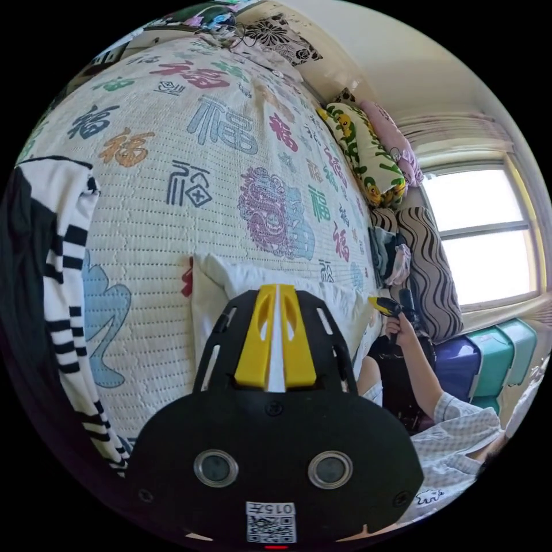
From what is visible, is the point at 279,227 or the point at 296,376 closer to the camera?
the point at 296,376

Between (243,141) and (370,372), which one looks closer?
(243,141)

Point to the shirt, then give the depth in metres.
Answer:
[218, 282], 0.181 metres

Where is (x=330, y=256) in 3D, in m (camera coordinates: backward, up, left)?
(-0.417, 0.068, -0.140)

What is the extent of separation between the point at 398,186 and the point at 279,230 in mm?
1175

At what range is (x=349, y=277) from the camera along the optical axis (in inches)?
19.78

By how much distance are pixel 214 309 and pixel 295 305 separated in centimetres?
11.9

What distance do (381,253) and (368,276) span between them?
0.305 metres

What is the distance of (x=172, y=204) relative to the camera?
0.496ft

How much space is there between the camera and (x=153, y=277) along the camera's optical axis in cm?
13.5

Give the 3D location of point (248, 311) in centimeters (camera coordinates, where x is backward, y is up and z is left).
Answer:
(-9.5, -1.8, 1.8)

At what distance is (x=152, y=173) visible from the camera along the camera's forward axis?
12.9cm

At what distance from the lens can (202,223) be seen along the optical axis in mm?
178

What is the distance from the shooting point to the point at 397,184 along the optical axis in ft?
2.656

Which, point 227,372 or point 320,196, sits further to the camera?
point 320,196

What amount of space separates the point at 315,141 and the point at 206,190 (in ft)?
2.037

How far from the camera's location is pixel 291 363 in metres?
0.067

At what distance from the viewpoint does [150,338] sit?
126 mm
